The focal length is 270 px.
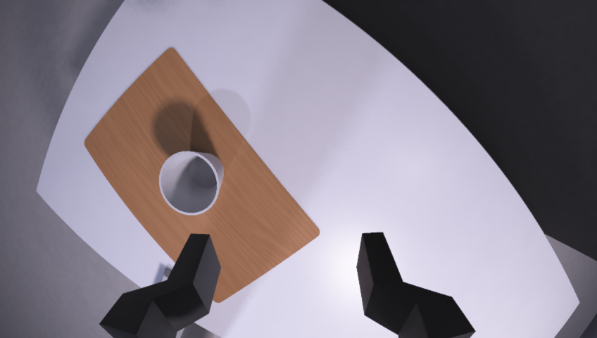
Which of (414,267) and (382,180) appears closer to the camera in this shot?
(382,180)

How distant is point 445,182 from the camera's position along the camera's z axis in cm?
42.6

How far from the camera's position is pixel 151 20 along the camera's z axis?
13.79 inches

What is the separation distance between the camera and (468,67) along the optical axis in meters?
0.533

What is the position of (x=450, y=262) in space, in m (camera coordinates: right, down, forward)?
(0.299, 0.184, 0.457)

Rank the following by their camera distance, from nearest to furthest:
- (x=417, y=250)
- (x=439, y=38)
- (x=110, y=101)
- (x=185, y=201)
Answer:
(x=185, y=201), (x=110, y=101), (x=417, y=250), (x=439, y=38)

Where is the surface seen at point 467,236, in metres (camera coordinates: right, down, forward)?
(0.332, 0.132, 0.450)

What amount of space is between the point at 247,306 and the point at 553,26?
27.70 inches

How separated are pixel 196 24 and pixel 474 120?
808mm

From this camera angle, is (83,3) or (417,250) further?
(83,3)

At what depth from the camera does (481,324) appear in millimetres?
504

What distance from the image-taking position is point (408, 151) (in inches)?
16.23

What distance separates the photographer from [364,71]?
0.387 metres

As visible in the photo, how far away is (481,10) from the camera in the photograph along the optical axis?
1.135ft

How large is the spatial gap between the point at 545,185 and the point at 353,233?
764mm

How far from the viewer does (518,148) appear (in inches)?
24.87

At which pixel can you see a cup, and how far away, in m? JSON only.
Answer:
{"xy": [191, 182], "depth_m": 0.388}

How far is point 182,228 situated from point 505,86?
2.374 ft
